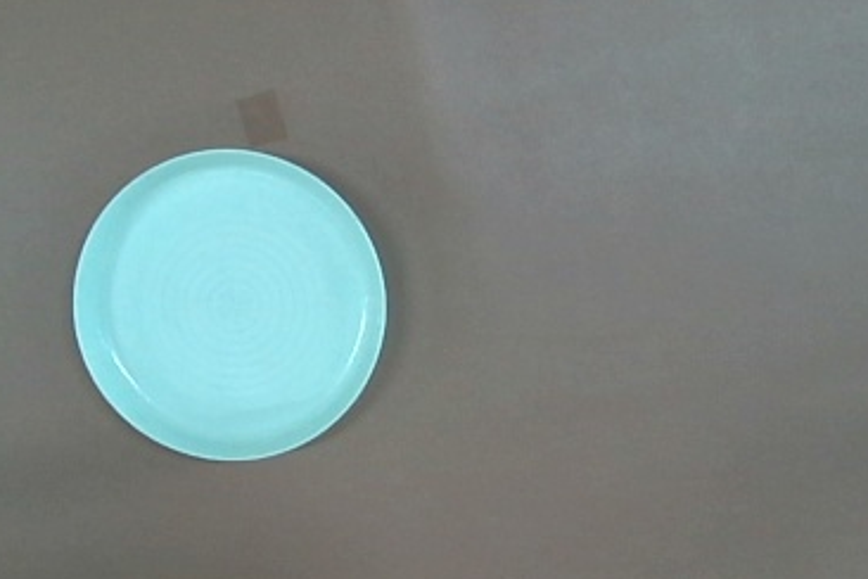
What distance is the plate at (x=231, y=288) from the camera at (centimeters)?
Its depth is about 56.0 centimeters.
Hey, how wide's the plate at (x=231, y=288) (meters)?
Best guess: 0.188 meters.
